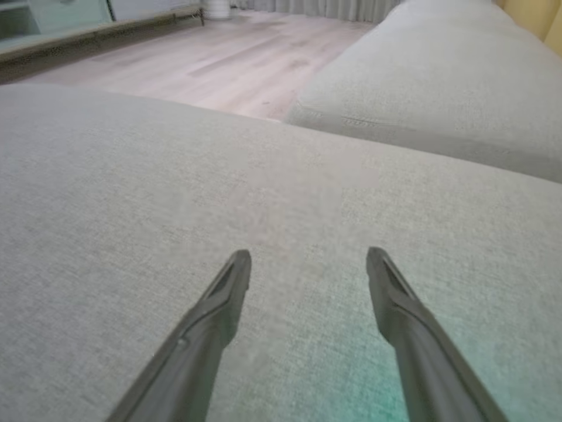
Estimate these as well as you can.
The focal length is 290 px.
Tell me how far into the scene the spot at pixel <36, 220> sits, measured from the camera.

~7.0 in

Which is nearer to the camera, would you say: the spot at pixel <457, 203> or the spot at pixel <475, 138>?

The spot at pixel <457, 203>

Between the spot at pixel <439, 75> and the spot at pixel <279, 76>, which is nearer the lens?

The spot at pixel <439, 75>

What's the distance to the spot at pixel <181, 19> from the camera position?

~112.9 in

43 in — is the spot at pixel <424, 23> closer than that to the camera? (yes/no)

Yes

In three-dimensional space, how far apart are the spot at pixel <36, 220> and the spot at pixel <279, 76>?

~64.3 in

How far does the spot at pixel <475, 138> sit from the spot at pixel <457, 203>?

~9.4 in

